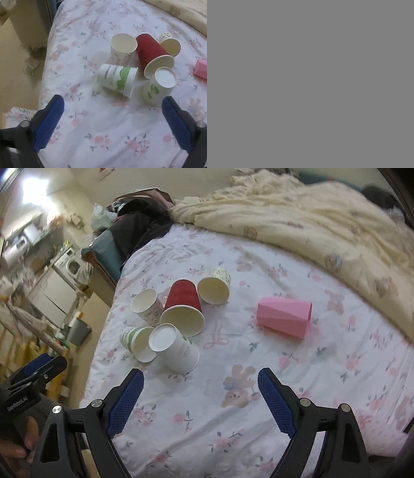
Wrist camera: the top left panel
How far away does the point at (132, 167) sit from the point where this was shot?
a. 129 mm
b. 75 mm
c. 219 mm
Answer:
c.
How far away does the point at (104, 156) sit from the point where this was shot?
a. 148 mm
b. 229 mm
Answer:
b.
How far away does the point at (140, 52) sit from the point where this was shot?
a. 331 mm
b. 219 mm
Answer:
a.
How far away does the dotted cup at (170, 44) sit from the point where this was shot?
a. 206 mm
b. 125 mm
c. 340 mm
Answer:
c.
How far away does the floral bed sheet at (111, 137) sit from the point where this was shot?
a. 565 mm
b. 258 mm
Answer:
b.
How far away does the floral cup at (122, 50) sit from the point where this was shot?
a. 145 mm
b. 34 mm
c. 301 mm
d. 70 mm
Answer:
c.
